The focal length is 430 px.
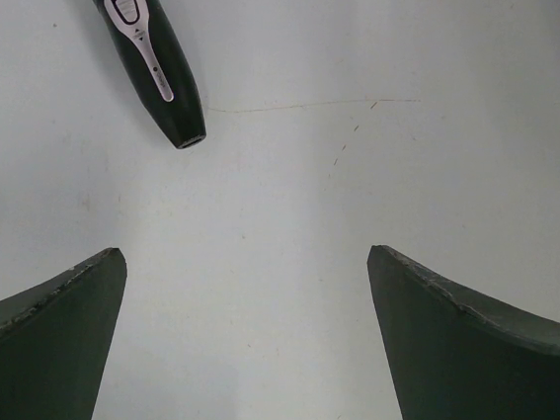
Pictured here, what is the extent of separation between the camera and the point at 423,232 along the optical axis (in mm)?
287

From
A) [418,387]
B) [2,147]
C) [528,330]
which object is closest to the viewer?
[528,330]

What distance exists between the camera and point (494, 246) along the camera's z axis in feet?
0.95

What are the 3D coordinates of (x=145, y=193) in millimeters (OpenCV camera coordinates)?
(-92, -11, 283)

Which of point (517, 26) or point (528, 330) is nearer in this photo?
point (528, 330)

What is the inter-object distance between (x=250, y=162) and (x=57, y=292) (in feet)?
0.65

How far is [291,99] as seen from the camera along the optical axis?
0.945 ft

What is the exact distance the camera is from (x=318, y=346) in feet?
0.93

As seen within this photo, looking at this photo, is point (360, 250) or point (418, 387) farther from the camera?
point (360, 250)

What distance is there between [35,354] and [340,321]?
223 millimetres

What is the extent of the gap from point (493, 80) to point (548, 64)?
0.126 ft

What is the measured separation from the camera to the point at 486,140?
11.45 inches

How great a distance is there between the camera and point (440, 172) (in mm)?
289

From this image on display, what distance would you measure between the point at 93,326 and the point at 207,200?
173 mm

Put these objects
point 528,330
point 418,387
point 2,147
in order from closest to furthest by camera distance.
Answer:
point 528,330 → point 418,387 → point 2,147

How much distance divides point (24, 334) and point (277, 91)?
0.781ft

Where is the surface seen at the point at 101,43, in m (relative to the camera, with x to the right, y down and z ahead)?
(-0.126, -0.116, 0.287)

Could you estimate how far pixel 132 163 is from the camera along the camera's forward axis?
284 mm

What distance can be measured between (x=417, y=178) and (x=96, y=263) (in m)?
0.23

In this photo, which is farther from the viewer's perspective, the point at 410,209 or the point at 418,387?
the point at 410,209

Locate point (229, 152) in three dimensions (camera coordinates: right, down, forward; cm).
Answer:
(-3.5, -3.9, 28.6)

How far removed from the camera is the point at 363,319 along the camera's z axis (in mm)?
284

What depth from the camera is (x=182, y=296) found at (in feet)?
0.92
